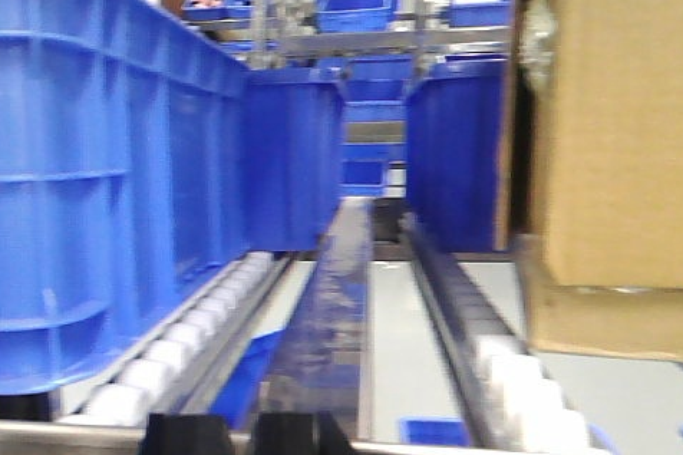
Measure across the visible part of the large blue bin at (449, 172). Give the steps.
Actual size ≈ 17.4 cm
Edges: (445, 248), (457, 61)
Size in the image = √((457 - 445)² + (248 - 61)²) = 187 px
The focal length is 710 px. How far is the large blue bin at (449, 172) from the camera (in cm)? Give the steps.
Distance from the camera = focal length · actual size / size in the image = 710 · 17.4 / 187 = 66.1 cm
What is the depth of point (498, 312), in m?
0.46
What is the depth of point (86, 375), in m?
0.29
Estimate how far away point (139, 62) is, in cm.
35.6
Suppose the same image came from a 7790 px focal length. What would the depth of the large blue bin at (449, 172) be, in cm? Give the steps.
Distance from the camera = focal length · actual size / size in the image = 7790 · 17.4 / 187 = 724.8 cm
